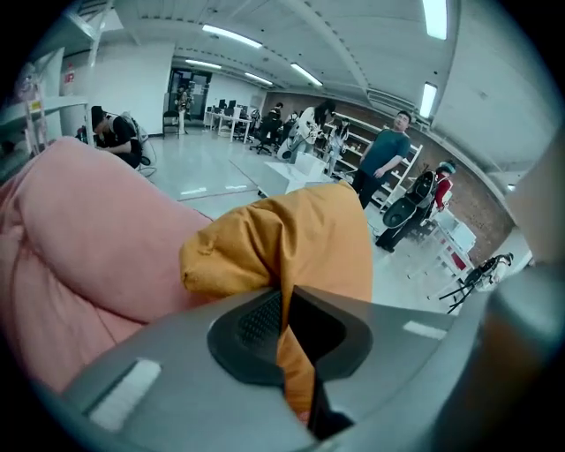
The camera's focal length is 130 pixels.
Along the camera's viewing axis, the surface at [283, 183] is 133.0 cm out.
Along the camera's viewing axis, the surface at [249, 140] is 401.2 cm out.
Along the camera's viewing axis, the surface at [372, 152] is 147.0 cm out.
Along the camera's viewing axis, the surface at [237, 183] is 177.3 cm out.
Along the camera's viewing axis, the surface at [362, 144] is 315.2 cm out.
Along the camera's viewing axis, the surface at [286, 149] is 205.6 cm out.
